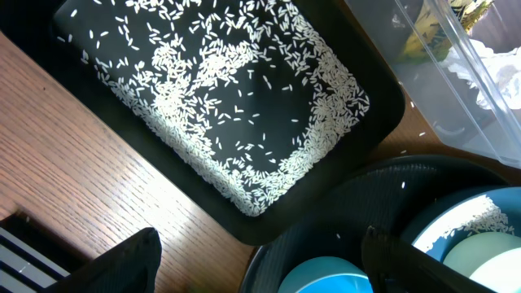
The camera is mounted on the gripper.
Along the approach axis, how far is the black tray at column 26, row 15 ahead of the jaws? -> 148 millimeters.
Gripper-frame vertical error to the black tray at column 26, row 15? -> Up by 74 millimeters.
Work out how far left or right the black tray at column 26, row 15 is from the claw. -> Left by 176 millimeters.
